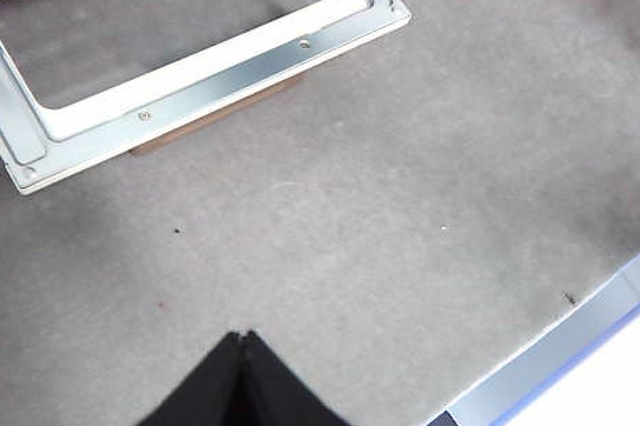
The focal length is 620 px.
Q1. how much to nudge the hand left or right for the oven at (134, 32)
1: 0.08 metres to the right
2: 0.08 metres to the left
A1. 2

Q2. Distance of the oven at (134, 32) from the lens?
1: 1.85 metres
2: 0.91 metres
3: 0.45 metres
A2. 3

